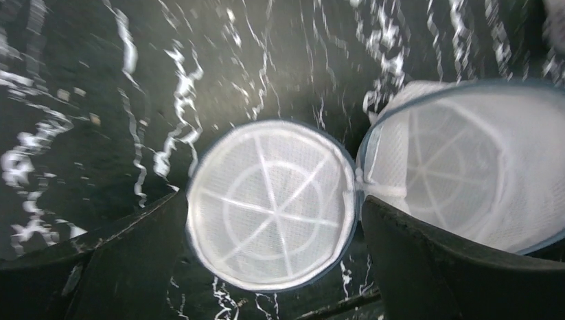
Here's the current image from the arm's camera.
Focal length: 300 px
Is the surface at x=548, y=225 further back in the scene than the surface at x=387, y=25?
No

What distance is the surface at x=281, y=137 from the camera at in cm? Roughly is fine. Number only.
26

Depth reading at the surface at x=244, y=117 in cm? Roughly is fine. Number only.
28

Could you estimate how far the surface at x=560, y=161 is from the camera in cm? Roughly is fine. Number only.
23

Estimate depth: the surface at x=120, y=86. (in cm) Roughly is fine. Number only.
24

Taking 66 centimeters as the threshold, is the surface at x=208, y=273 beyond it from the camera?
No

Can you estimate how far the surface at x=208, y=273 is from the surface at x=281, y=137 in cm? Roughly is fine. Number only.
14

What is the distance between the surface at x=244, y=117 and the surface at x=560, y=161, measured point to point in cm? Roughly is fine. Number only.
25

